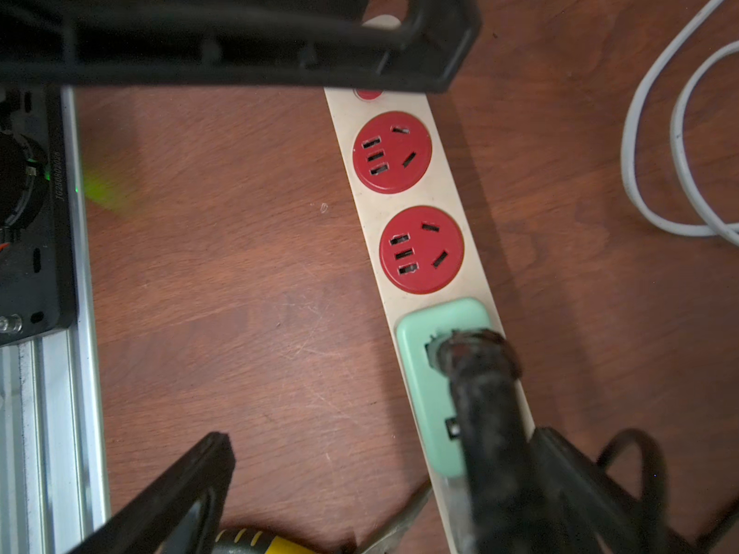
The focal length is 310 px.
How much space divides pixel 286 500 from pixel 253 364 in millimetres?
69

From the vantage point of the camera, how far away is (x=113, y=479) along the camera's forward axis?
0.638 ft

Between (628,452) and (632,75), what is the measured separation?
0.535 ft

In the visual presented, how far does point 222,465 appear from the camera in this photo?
0.304ft

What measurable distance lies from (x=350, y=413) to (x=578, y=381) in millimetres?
111

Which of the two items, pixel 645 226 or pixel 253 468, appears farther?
pixel 253 468

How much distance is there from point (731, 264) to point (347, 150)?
0.175m

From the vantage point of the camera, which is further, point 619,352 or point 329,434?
point 329,434

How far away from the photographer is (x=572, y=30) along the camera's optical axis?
0.151 metres

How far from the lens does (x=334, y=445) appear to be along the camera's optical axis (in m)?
0.164

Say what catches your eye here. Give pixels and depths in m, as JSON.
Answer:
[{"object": "cream power strip", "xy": [437, 201], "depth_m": 0.127}, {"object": "mint-green plug", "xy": [425, 366], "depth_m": 0.113}]

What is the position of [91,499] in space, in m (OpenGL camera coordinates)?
(-0.166, -0.124, -0.196)

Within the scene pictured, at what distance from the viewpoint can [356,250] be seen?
168mm

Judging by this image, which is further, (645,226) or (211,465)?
(645,226)

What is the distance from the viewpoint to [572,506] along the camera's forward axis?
82 millimetres

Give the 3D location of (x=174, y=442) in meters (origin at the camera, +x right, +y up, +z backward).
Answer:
(-0.112, -0.089, -0.187)

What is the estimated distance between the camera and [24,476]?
0.207 m

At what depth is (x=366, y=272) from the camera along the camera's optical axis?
16.6 centimetres
